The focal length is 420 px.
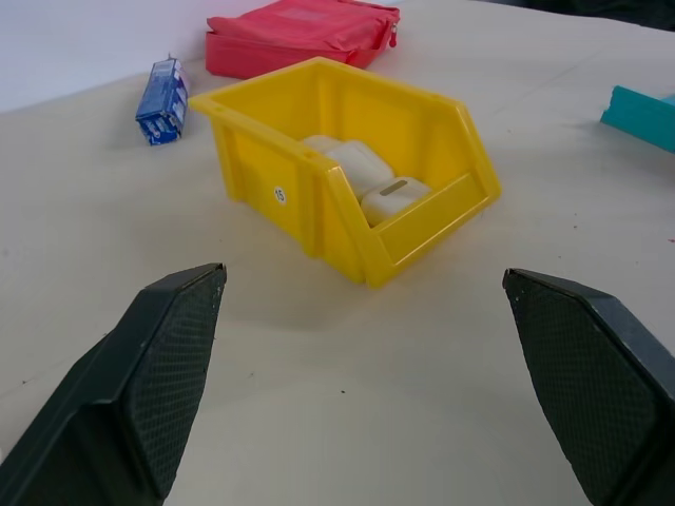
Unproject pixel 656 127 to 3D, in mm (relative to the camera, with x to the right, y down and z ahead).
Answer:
(284, -113, 363)

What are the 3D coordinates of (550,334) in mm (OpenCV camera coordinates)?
(43, 16, 82)

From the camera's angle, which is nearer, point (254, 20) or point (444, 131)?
point (444, 131)

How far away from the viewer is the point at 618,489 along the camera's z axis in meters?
0.063

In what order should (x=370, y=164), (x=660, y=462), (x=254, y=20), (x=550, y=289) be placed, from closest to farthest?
(x=660, y=462)
(x=550, y=289)
(x=370, y=164)
(x=254, y=20)

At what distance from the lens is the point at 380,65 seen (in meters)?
0.548

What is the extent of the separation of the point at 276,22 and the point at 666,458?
60.4 cm

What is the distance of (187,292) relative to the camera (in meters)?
0.078

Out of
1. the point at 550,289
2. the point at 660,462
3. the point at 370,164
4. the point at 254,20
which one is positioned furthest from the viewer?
the point at 254,20

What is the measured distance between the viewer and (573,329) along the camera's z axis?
0.244 ft

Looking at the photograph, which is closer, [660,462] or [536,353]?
[660,462]

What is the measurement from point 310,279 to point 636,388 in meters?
0.207

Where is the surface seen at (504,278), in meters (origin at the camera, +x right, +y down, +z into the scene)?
(0.044, 0.006, 0.108)

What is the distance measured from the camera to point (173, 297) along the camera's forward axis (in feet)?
0.240

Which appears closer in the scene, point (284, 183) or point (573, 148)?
point (284, 183)

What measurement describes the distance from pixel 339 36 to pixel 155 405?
1.714 feet

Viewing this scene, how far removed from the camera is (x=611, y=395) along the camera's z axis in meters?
0.065

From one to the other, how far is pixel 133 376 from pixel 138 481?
1.8cm

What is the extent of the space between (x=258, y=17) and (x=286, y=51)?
120mm

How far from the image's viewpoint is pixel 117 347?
6.3cm

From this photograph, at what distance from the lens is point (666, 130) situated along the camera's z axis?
0.356m

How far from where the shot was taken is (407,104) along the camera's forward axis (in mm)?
280

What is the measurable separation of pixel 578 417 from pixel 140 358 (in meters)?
0.073
